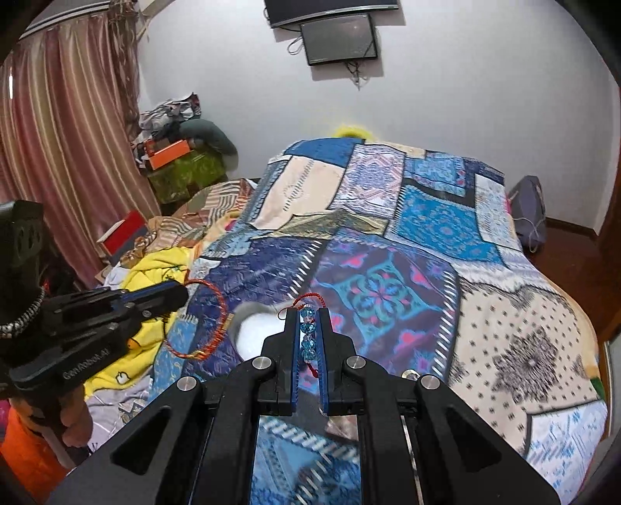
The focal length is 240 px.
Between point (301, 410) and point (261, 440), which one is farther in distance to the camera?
point (301, 410)

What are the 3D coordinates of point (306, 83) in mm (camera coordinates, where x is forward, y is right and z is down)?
(1165, 25, -1040)

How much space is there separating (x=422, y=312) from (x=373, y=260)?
3.95 inches

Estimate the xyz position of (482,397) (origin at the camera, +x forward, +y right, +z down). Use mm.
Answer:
(168, 192, 150)

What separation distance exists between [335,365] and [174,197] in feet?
5.911

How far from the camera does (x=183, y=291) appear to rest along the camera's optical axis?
0.532ft

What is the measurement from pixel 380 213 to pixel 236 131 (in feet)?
4.733

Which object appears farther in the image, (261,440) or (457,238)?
(457,238)

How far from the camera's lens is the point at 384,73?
0.972m

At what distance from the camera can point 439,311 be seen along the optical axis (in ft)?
0.819

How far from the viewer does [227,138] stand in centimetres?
159.0

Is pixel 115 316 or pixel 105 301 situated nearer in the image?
pixel 115 316

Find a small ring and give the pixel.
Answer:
(409, 374)

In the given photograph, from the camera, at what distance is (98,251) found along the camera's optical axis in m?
1.249

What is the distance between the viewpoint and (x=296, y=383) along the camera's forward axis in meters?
0.073

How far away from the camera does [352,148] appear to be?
71.2 centimetres

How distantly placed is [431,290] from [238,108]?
5.505 ft

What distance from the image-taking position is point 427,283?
0.282m
